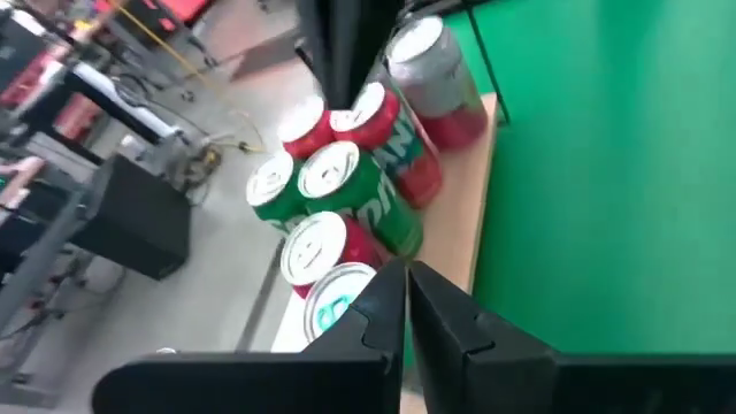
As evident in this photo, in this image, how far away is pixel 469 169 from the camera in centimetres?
37.1

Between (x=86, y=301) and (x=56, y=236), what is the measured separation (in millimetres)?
659

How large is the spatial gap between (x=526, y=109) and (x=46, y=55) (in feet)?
11.132

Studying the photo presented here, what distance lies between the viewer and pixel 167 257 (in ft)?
7.128

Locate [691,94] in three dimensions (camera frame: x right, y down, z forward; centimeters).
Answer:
(29.6, -10.7, 34.0)

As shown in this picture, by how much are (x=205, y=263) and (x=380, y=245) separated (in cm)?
207.6

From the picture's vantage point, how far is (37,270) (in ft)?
7.187

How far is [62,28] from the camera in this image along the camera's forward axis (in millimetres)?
2670

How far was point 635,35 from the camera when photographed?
16.01 inches

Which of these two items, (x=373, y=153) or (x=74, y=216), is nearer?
(x=373, y=153)

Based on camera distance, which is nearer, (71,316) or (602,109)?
(602,109)

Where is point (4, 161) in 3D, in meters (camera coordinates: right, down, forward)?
(-2.303, -0.307, 2.316)

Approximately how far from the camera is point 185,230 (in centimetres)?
237.4

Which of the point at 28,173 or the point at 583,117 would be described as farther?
the point at 28,173

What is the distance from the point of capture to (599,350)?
0.274m

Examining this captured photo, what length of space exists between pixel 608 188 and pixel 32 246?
3012mm

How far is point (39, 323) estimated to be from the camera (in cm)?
247.6

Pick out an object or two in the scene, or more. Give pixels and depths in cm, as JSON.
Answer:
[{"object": "can tops", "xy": [334, 173], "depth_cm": 27.3}]
